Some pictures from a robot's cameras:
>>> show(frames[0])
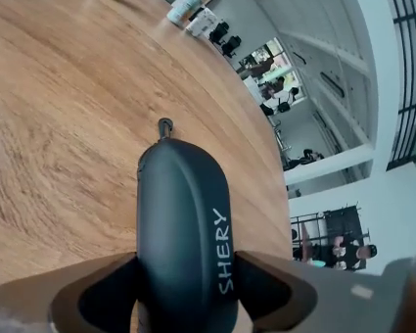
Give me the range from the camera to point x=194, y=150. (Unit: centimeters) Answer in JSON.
{"value_cm": 11.4}
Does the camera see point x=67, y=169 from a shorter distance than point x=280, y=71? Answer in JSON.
{"value": true}
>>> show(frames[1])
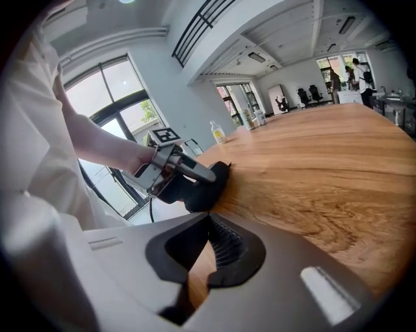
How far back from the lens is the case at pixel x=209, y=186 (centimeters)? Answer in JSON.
{"value_cm": 19.5}
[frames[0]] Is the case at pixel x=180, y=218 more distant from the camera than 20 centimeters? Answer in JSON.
{"value": false}
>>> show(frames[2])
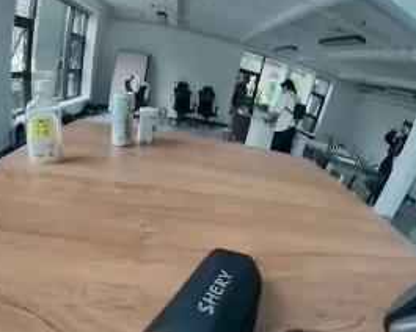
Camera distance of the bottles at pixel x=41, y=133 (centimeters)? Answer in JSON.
{"value_cm": 44.0}
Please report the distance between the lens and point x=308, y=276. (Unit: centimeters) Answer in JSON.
{"value_cm": 29.0}
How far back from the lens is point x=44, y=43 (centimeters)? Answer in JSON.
{"value_cm": 348.8}
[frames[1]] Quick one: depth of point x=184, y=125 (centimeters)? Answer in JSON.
{"value_cm": 246.3}
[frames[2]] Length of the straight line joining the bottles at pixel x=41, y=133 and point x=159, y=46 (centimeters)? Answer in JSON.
{"value_cm": 523.3}
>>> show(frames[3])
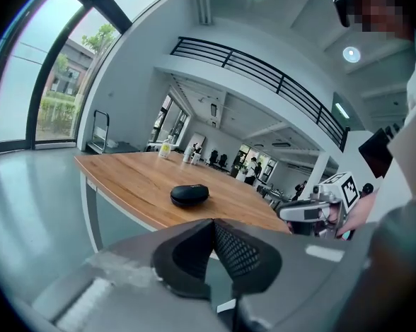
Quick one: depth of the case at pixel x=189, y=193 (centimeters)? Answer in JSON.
{"value_cm": 32.3}
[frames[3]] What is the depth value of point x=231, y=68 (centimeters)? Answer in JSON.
{"value_cm": 196.6}
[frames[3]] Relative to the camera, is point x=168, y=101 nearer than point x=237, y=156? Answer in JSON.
{"value": true}
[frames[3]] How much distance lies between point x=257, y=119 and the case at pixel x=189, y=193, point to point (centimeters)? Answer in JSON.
{"value_cm": 344.4}
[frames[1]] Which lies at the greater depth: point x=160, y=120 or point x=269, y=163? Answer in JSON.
{"value": "point x=160, y=120"}
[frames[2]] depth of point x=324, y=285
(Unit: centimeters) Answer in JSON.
{"value_cm": 27.7}
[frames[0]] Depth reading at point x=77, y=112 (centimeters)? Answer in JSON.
{"value_cm": 8.8}
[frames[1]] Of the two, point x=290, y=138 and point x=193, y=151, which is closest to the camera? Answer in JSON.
{"value": "point x=290, y=138"}
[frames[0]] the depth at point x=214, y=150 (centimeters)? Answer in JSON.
{"value_cm": 22.9}
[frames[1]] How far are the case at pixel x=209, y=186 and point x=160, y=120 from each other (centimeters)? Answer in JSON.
{"value_cm": 289.9}
